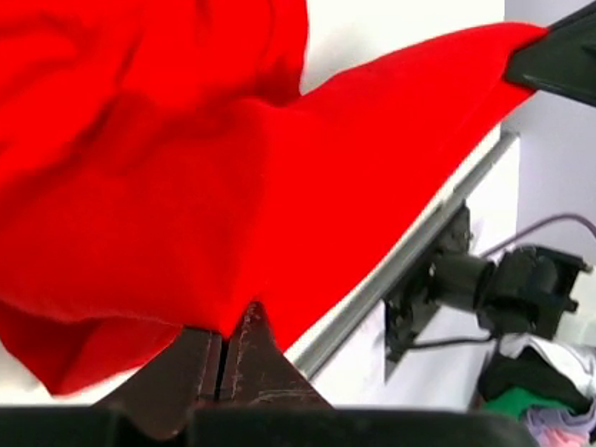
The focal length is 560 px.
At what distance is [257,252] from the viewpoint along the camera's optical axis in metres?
0.158

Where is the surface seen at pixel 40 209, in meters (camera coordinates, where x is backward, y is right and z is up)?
(-0.214, -0.101, 0.006)

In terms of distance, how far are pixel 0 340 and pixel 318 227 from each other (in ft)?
0.527

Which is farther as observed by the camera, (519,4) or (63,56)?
(519,4)

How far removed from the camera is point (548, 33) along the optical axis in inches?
10.90

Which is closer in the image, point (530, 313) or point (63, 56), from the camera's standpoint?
point (63, 56)

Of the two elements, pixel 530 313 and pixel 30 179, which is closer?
pixel 30 179

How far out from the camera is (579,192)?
81.2 centimetres

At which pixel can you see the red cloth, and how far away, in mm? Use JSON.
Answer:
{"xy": [123, 116], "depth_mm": 259}

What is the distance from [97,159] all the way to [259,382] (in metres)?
0.181

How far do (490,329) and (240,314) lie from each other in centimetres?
51.2

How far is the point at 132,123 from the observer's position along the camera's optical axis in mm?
255

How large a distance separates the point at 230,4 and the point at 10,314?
0.197m

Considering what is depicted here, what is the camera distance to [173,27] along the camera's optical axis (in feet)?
0.937

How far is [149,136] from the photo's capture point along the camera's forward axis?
24.7 centimetres

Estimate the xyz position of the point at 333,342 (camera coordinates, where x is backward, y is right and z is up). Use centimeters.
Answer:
(-50.3, 3.1, -10.7)

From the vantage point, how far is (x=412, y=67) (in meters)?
0.251

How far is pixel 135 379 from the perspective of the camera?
89mm
